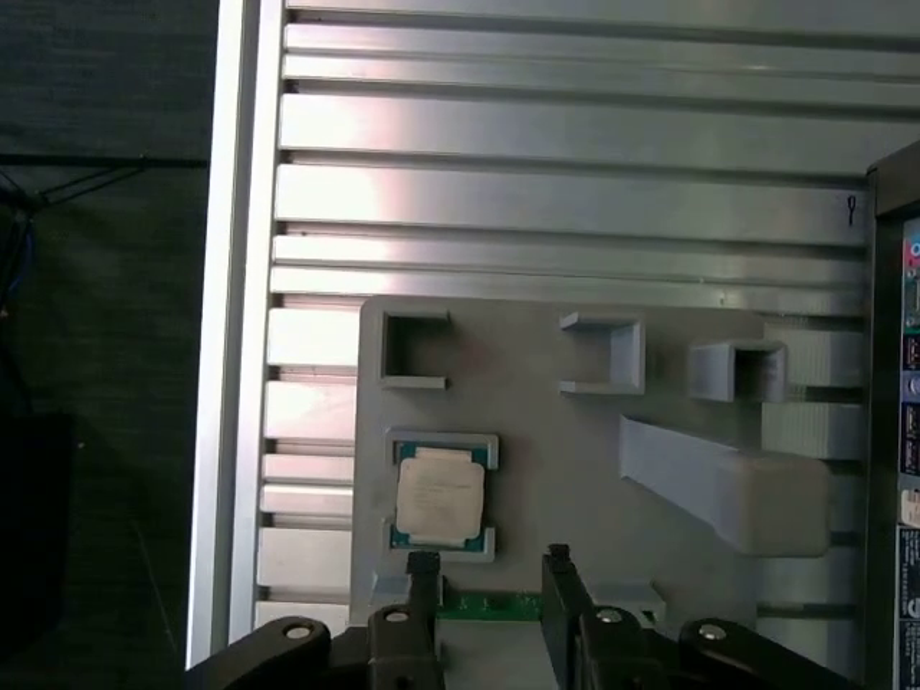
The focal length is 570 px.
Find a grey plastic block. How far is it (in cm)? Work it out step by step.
Position in the image: (765, 502)
Edges: (714, 531), (733, 447)
Span in the image = sqrt((733 - 714)^2 + (531 - 447)^2) = 86 px
Physical span ≈ 2.7 cm
Distance = focal length * physical span / span in the image = 570 * 2.7 / 86 = 17.9 cm
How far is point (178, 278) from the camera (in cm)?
118.2
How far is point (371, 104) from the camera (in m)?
0.317
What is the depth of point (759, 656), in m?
0.100
